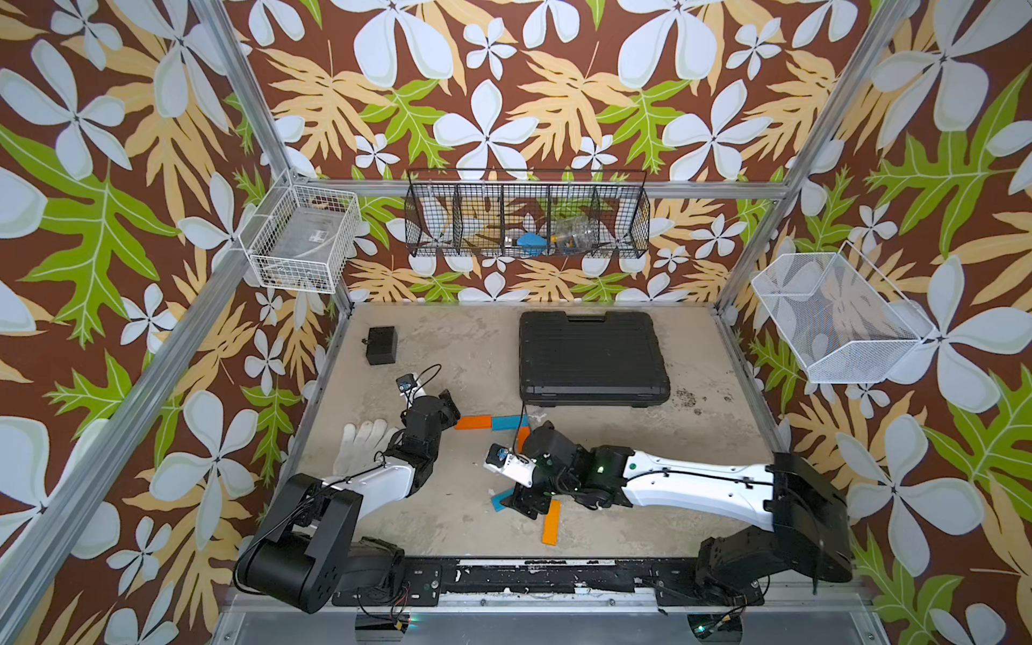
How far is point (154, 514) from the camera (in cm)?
59.0
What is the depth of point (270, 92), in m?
0.807
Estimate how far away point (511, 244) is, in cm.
96.2
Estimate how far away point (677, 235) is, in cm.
107.1
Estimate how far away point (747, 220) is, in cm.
104.4
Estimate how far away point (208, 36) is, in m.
0.713
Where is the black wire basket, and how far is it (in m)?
(468, 212), 0.981 m
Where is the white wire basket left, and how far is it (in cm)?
(298, 244), 86.1 cm
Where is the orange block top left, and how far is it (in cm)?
(472, 422), 98.5 cm
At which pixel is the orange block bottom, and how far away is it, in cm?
(550, 534), 81.3 cm
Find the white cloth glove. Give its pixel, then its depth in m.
(358, 447), 0.927 m
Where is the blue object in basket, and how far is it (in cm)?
(532, 243), 96.4 cm
